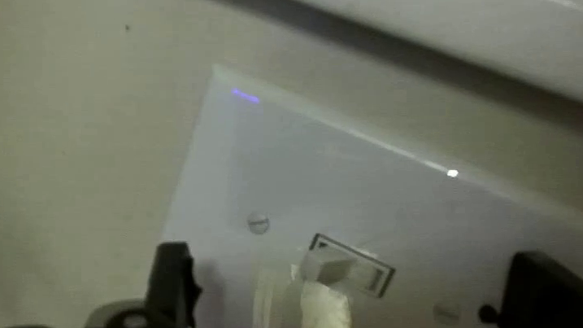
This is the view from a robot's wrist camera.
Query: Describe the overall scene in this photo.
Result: A close, tilted view shows a pale wall plate with a screw and a toggle switch in a rectangular slot, set on a plain wall. Dark gripper parts show at the lower left and lower right, and a blurry pale shape is at the bottom near the switch.
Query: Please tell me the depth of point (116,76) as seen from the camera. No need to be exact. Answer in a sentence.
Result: It's 19 cm away.
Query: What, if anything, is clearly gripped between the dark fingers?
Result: Nothing clearly gripped
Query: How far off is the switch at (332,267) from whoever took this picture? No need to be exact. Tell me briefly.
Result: Approximately 18 cm.
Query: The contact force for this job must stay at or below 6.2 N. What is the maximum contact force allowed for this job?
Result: 6.2 N
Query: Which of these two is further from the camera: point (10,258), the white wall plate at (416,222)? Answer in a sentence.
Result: Point (10,258) is further.
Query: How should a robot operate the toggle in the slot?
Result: Push it gently along its slot
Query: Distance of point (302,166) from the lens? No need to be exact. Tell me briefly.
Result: Close to 18 cm.
